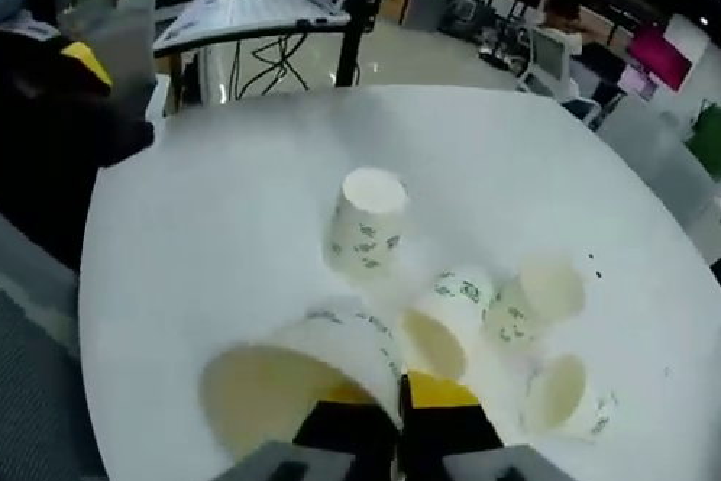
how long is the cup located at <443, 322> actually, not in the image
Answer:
8.4 cm
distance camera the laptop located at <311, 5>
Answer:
37.5 cm
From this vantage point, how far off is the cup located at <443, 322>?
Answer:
19.9 cm
